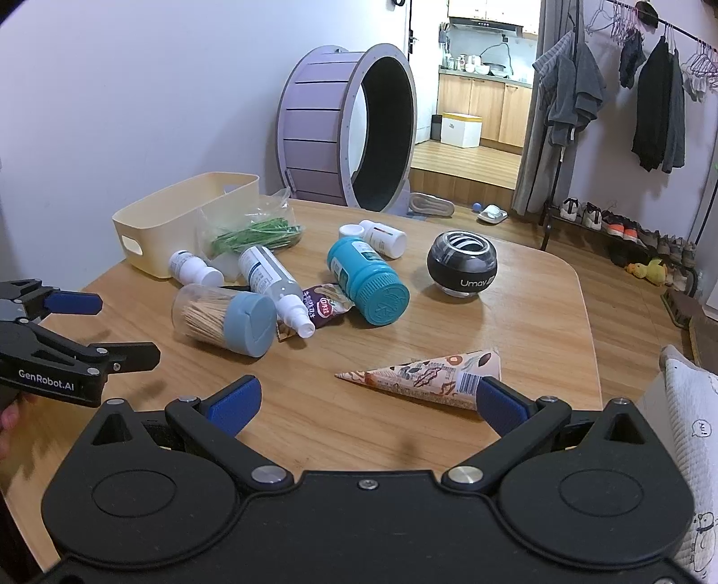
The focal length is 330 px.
Operator: Measure the point at (x=442, y=130) to the point at (x=545, y=62), straight line. [mm] No need to be exact.
Robot: roughly 1819mm
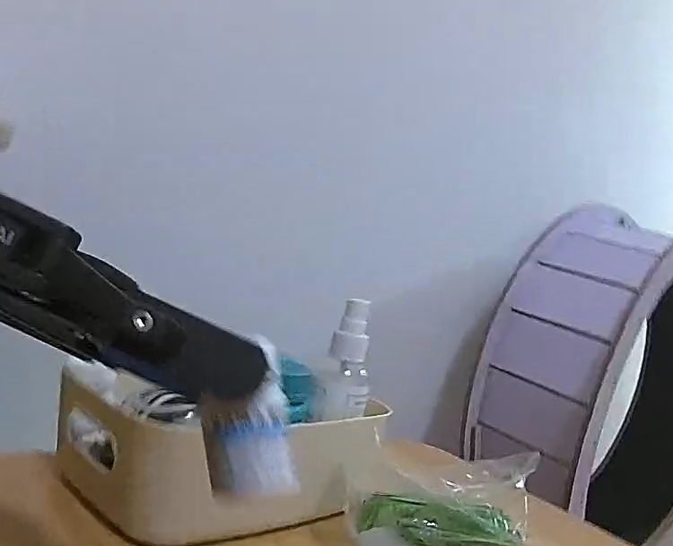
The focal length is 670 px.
Operator: Measure the point at (x=416, y=115) to the point at (x=444, y=124), straight line. [mm] No need to be exact.
Robot: roughly 76mm
